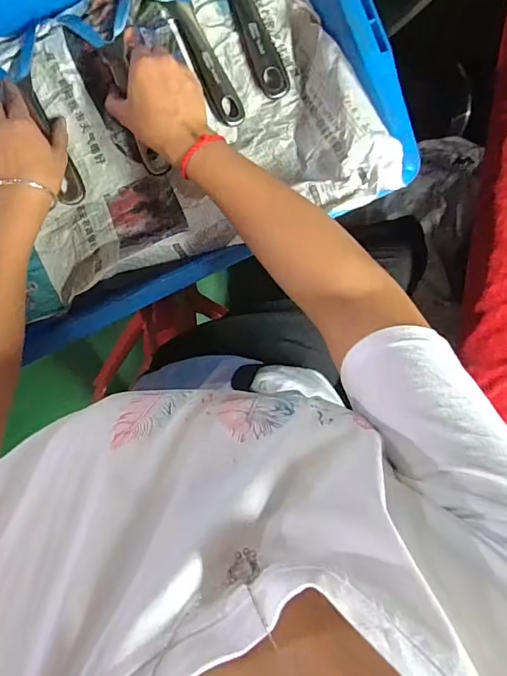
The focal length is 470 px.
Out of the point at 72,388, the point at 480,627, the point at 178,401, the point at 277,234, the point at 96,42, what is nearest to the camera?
the point at 480,627

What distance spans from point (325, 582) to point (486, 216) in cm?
53.5

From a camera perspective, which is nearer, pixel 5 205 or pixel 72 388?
pixel 5 205

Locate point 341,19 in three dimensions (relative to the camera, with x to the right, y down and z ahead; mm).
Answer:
(86, -315, 432)

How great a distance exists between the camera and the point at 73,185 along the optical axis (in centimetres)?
47.8

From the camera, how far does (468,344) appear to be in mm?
615

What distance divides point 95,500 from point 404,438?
167 millimetres

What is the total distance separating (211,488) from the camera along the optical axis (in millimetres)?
249

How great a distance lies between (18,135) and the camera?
0.39 meters

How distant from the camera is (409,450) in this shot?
27.0 cm

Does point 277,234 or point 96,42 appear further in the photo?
point 96,42

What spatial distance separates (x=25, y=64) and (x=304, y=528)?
50.1 centimetres

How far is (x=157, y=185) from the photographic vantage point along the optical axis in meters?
0.49

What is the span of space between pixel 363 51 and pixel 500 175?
243 millimetres

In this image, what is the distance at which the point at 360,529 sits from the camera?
224 mm

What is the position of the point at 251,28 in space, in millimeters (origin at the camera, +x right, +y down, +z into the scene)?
(-2, -329, 457)

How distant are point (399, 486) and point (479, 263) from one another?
1.466ft

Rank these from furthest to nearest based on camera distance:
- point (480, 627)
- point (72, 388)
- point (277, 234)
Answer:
1. point (72, 388)
2. point (277, 234)
3. point (480, 627)

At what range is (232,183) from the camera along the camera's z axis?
0.38 m

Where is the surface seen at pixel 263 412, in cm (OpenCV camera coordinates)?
(0.4, 4.4, 30.5)

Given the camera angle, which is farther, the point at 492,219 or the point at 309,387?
the point at 492,219

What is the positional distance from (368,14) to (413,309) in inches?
11.79

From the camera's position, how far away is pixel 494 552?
221 millimetres
